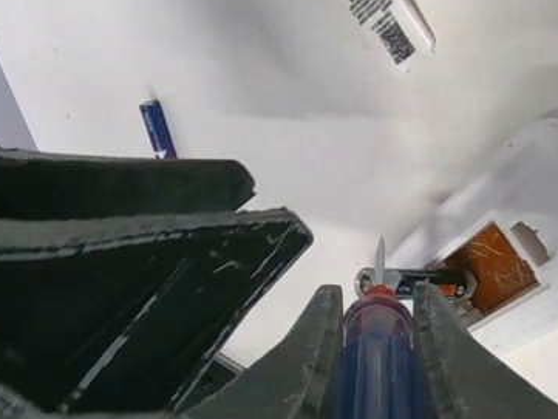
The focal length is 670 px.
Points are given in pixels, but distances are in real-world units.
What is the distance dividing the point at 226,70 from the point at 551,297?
18.2 cm

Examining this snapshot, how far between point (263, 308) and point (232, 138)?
0.109m

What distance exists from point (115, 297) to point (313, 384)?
0.329 ft

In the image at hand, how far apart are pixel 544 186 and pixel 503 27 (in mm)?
44

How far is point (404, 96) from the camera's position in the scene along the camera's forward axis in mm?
214

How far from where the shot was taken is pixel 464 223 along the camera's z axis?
19.1 cm

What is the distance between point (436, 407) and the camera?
78 mm

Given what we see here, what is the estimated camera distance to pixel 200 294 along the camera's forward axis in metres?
0.188

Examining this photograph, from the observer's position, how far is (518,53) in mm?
169

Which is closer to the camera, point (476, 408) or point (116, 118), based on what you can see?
point (476, 408)

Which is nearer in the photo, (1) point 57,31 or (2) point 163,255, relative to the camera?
(2) point 163,255

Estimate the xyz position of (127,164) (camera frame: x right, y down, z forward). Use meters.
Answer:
(-0.048, -0.015, 0.230)

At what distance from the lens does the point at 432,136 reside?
211 millimetres

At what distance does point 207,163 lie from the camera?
0.786 ft

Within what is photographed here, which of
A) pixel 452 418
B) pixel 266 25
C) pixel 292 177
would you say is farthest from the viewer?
pixel 292 177

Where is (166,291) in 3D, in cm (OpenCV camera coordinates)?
(-2.9, 2.2, 18.3)

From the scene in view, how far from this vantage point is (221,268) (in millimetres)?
189

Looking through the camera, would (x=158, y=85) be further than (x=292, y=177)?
Yes

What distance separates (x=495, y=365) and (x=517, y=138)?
0.298 feet

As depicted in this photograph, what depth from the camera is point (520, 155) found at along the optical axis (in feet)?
0.541

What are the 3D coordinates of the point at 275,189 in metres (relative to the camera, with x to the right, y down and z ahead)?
(0.000, -0.009, 0.315)

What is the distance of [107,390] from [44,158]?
8.2cm

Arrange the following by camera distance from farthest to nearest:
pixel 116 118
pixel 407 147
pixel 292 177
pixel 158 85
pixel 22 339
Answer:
pixel 116 118 → pixel 158 85 → pixel 292 177 → pixel 407 147 → pixel 22 339
